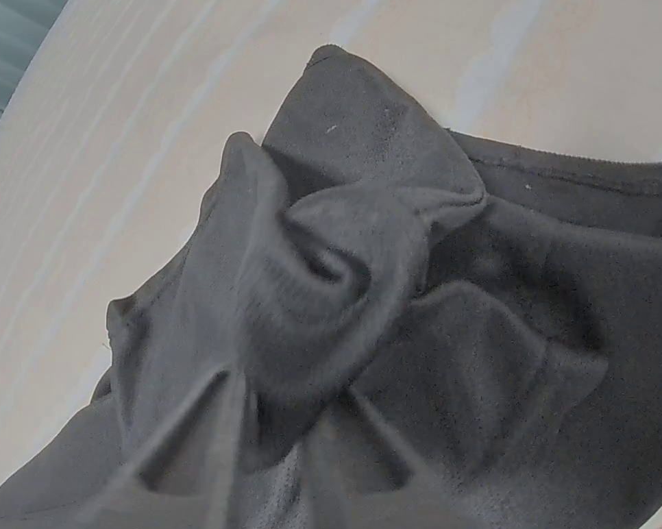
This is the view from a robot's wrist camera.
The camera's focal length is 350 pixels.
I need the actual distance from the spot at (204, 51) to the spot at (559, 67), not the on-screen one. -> Around 22.1cm.
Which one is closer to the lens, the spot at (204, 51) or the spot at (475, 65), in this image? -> The closer one is the spot at (475, 65).
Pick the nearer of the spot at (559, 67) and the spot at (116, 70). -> It's the spot at (559, 67).
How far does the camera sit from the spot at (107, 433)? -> Close to 16.3cm.
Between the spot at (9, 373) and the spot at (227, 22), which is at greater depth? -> It would be the spot at (9, 373).
